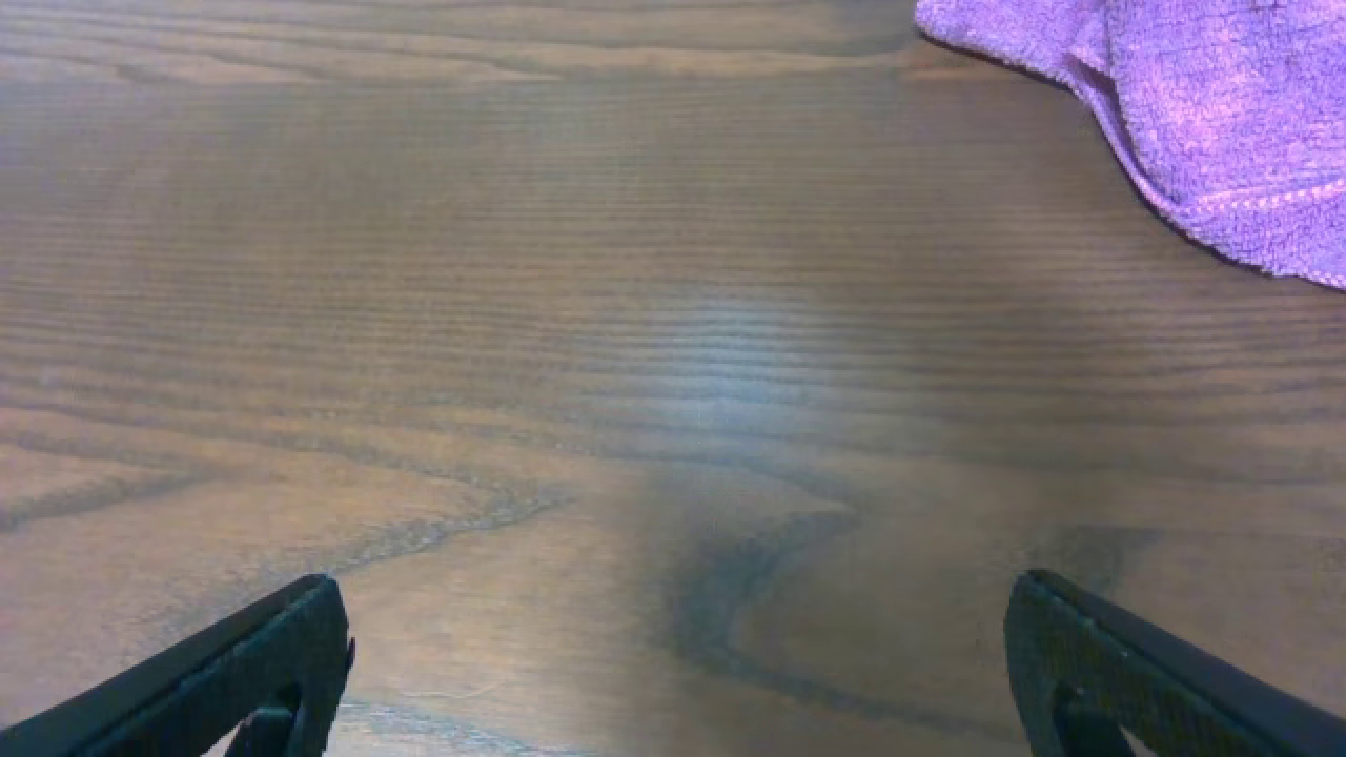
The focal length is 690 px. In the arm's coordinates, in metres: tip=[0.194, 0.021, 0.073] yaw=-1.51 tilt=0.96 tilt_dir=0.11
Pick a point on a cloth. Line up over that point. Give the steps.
Cloth: at (1208, 76)
Where the gripper would land: (693, 690)
Gap right in the picture ≈ 0.158 m
Gap up in the picture ≈ 0.162 m
Picture right, in the arm's axes = (cos(yaw), sin(yaw)) = (cos(-1.51), sin(-1.51)) = (0.061, -0.998)
Picture up, in the arm's axes = (-sin(yaw), cos(yaw)) = (0.998, 0.061)
Move = gap right × picture right + gap up × picture up = 0.158 × (0.061, -0.998) + 0.162 × (0.998, 0.061) = (0.171, -0.148) m
New position = tip + move = (0.194, 0.021) + (0.171, -0.148) = (0.365, -0.127) m
Distance to move = √(0.171² + (-0.148)²) = 0.226 m
Lined up before the move (within 0.02 m)? 0.226 ≥ 0.02, so no
